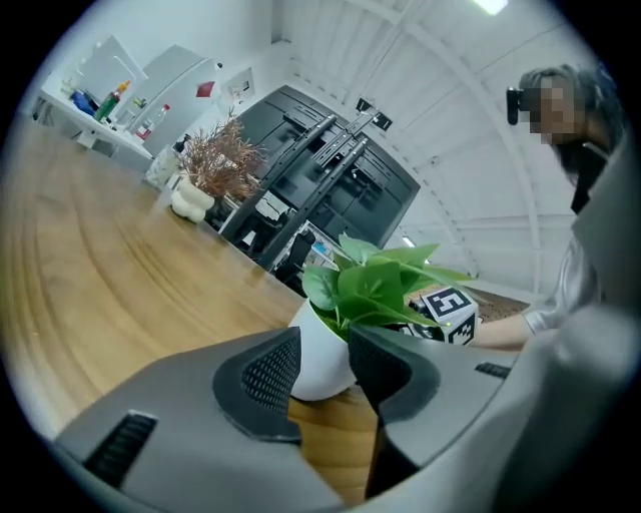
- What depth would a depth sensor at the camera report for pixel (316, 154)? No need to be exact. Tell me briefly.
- Relative to the camera, pixel (316, 154) sits at a depth of 64 centimetres.
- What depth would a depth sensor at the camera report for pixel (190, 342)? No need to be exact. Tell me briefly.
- Relative to the camera, pixel (190, 342) sits at a depth of 9 centimetres.
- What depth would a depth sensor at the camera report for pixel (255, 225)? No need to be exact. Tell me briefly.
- Relative to the camera, pixel (255, 225) sits at a depth of 159 centimetres.
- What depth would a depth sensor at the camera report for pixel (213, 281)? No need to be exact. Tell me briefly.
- Relative to the camera, pixel (213, 281) sits at a depth of 20 centimetres.
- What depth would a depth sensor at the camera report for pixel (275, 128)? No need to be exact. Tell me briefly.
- Relative to the camera, pixel (275, 128) sits at a depth of 67 centimetres.
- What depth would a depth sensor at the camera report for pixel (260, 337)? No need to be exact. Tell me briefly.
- Relative to the camera, pixel (260, 337) sits at a depth of 8 centimetres.
